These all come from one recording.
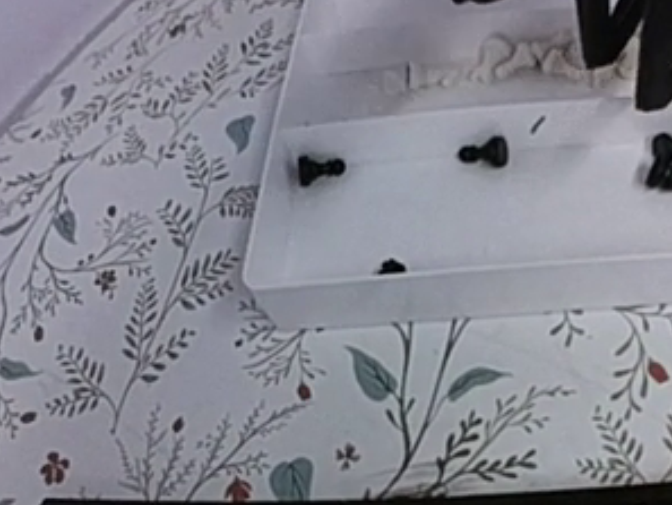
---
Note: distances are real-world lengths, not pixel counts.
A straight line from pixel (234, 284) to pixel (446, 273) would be 0.12 meters long.
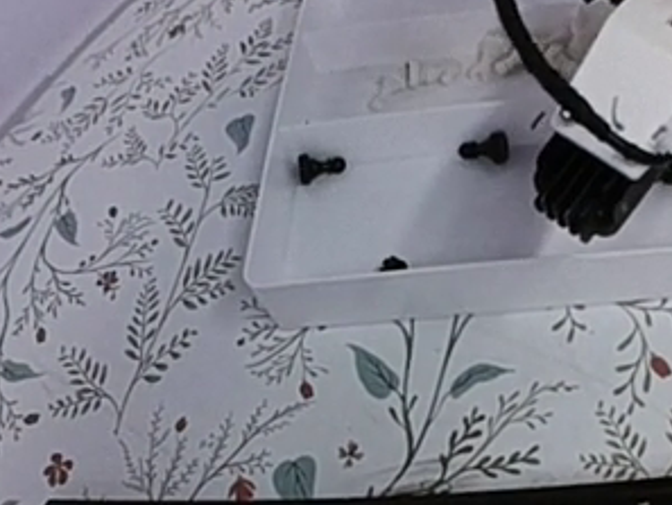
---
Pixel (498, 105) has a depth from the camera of 0.38 meters.
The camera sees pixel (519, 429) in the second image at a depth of 0.30 meters.
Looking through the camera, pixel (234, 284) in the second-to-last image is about 0.38 meters away.
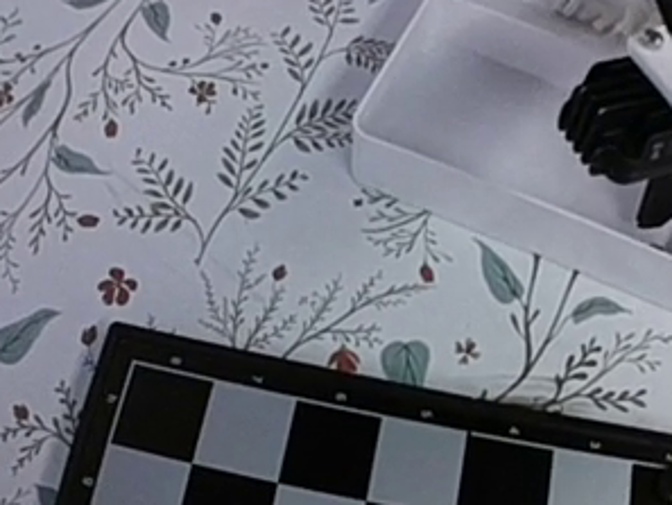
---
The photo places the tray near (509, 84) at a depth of 0.37 meters.
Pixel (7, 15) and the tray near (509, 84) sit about 0.28 meters from each other.
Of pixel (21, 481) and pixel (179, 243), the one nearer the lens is pixel (21, 481).
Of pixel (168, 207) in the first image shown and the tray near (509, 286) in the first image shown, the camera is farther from pixel (168, 207) in the first image shown.
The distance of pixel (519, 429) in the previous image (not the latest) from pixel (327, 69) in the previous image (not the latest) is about 0.25 meters.
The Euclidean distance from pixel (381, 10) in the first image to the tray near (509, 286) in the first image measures 0.24 meters.
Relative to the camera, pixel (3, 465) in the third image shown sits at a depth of 0.28 meters.
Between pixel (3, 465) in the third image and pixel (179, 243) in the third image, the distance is 0.12 meters.
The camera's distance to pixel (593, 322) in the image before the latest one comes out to 0.32 meters.
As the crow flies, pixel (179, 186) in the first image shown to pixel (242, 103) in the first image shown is 0.07 meters.
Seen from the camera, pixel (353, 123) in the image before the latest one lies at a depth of 0.39 meters.
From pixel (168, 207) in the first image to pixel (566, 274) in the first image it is 0.23 meters.
